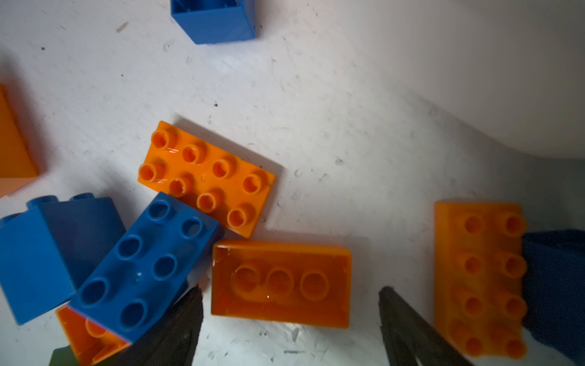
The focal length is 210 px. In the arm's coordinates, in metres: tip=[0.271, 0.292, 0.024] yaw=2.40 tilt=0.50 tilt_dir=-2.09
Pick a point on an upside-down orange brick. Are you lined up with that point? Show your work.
Upside-down orange brick: pixel (282, 282)
Going straight down, the gripper lands at: (290, 294)
Offset right in the image ≈ -0.004 m
Offset up in the image ≈ 0.004 m
Image right, in the arm's axes = (cos(yaw), sin(yaw)) = (cos(2.40), sin(2.40)) = (-0.737, 0.675)
Image up, in the arm's axes = (-sin(yaw), cos(yaw)) = (-0.675, -0.737)
Move = offset right × image right + offset up × image up = -0.004 × (-0.737, 0.675) + 0.004 × (-0.675, -0.737) = (0.000, -0.006) m
Goal = tip + move = (0.271, 0.292) + (0.000, -0.006) = (0.271, 0.286) m
Length of the move = √(0.000² + (-0.006)²) = 0.006 m
Lined up (within 0.02 m)? 0.006 < 0.02, so yes
